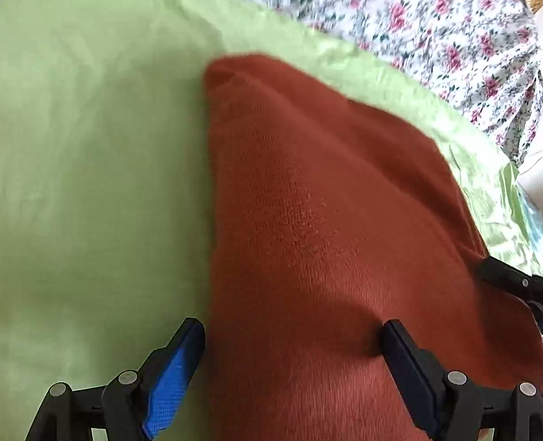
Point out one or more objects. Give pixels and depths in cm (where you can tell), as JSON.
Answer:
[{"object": "light green sheet", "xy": [68, 164], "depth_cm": 12.8}, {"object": "rust-orange knitted garment", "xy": [334, 262]}]

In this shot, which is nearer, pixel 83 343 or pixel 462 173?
pixel 83 343

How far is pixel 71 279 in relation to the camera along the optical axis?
0.351 feet

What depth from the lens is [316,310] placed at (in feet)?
0.344

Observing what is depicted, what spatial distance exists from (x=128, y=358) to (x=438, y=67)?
22.01 inches

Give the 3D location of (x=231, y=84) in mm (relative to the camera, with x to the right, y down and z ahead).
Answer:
(-29, -97, 177)

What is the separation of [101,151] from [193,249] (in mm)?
87

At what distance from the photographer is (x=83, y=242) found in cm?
11.8

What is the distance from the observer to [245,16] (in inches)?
9.92

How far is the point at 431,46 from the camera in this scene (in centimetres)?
33.8

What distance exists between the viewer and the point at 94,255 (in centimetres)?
11.8

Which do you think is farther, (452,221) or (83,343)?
(452,221)

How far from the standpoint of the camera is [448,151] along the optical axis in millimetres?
341

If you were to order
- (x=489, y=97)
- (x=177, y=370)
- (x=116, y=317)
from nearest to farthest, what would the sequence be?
(x=177, y=370) < (x=116, y=317) < (x=489, y=97)

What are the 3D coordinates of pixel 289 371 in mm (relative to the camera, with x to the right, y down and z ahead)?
(6, 56, 91)

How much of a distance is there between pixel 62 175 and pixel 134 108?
0.228 ft

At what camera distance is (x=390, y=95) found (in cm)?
32.5

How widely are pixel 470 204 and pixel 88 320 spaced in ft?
1.364
